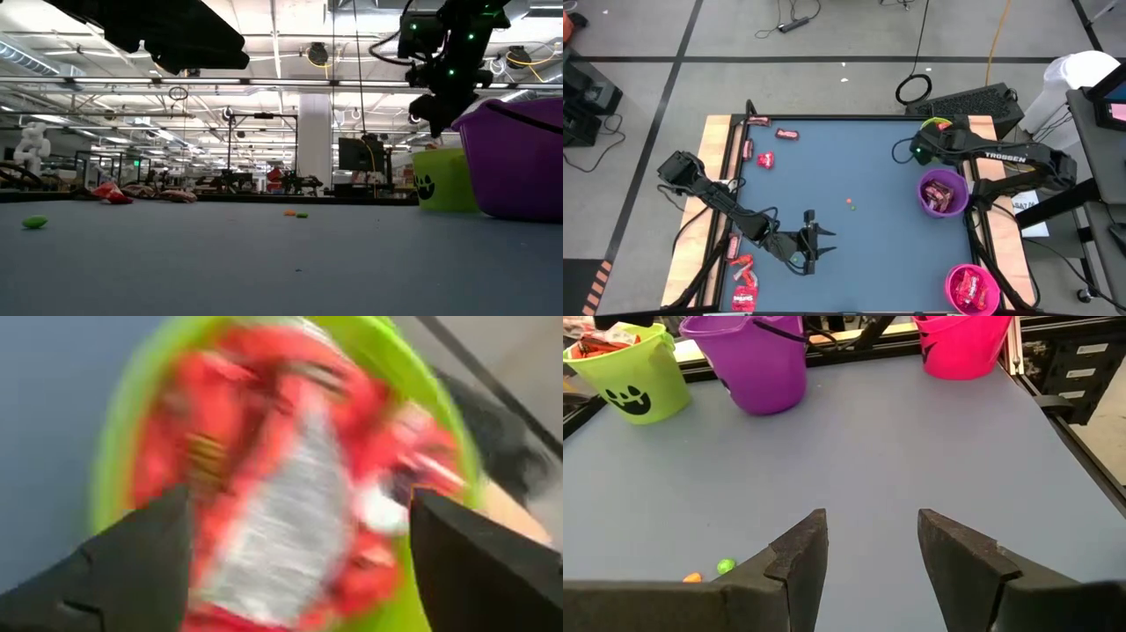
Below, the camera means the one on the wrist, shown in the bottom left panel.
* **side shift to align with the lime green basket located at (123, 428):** Left by 4.5 centimeters
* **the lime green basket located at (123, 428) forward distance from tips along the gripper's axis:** 3.1 centimeters
